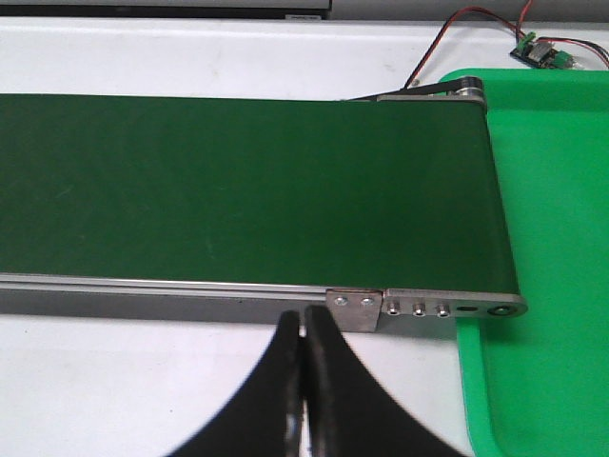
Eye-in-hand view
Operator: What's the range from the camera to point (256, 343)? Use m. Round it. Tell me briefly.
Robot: Somewhere near 0.33 m.
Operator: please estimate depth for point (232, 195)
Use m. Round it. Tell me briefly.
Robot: Point (232, 195) sits about 0.31 m away.
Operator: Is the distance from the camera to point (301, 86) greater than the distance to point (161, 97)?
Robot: Yes
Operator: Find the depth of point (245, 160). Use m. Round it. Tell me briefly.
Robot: 0.32 m or so.
